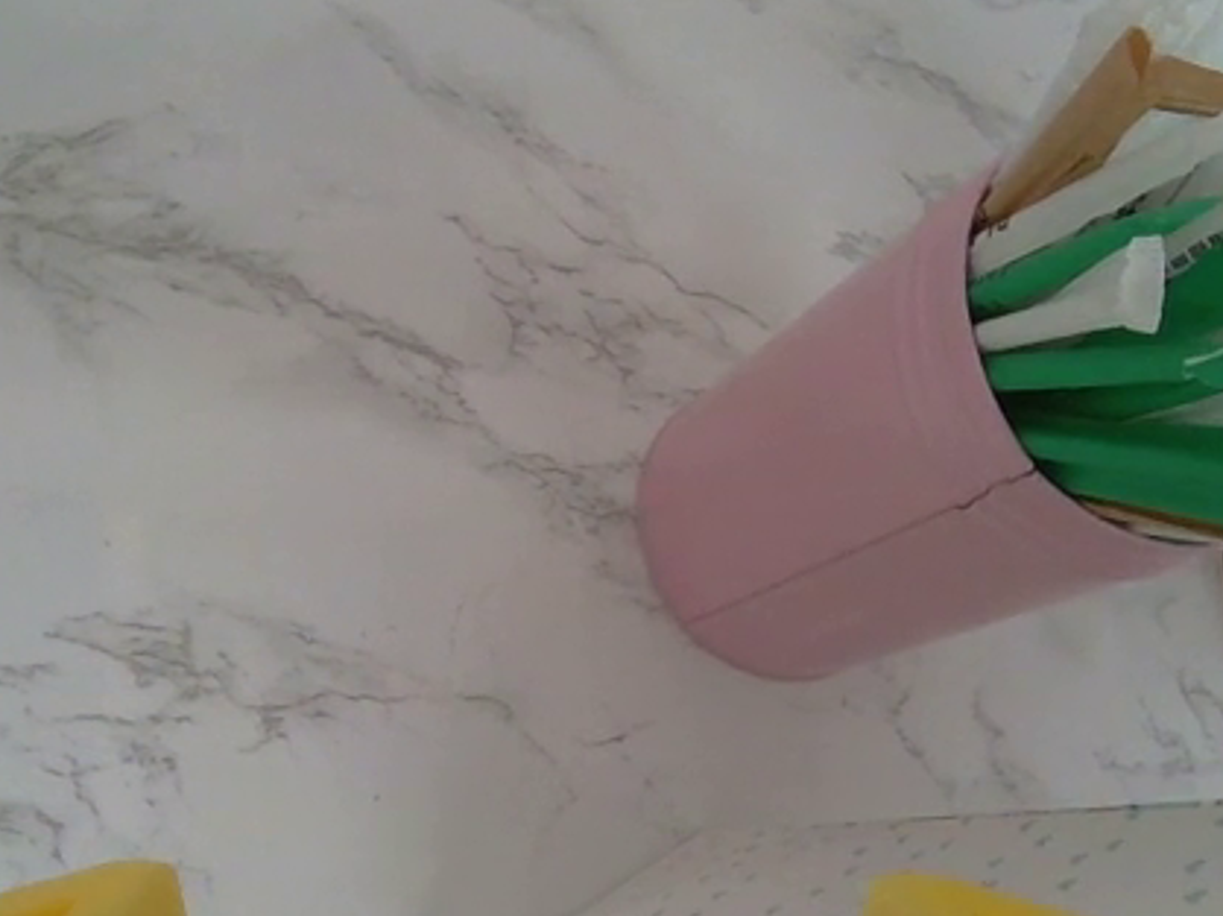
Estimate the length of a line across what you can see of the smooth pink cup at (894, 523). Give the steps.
Real size ≈ 9.1 cm
Edges: (788, 329), (952, 629)
Size in the image = √((952 − 788)² + (629 − 329)²) = 342 px
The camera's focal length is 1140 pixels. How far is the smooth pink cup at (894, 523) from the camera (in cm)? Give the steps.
Distance from the camera = focal length × real size / size in the image = 1140 × 9.1 / 342 = 30.3 cm
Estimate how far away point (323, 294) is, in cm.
35.8
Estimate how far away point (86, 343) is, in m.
0.329
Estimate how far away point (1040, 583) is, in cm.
26.3
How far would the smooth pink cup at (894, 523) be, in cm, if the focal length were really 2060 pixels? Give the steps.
Distance from the camera = focal length × real size / size in the image = 2060 × 9.1 / 342 = 54.8 cm
